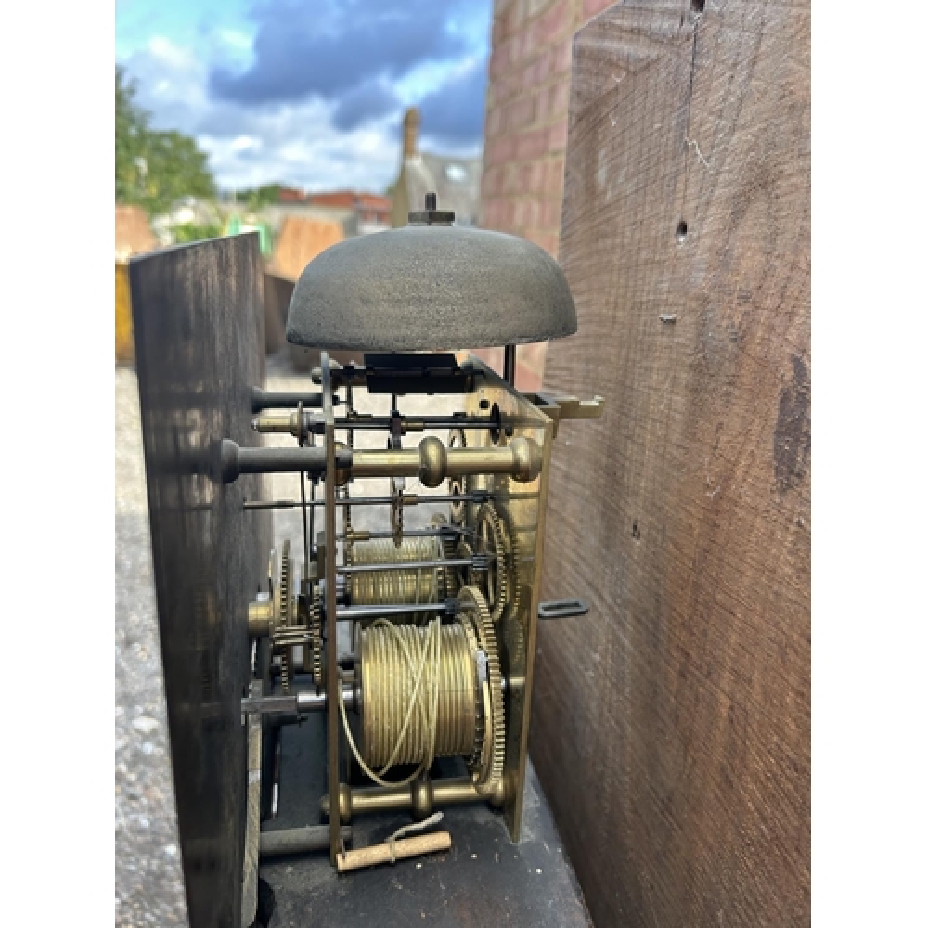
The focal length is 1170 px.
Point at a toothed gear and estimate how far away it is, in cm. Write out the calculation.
Pixel: (490, 696)
Edge pixels: (476, 587), (492, 793)
Size in pixels = sqrt((492 - 476)**2 + (793 - 587)**2) = 207 px
Physical size ~ 7.1 cm
Depth = focal length * physical size / size in pixels = 1170 * 7.1 / 207 = 40.1 cm
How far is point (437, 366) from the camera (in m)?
0.429
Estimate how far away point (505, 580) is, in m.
0.403
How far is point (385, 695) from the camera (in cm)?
40.0
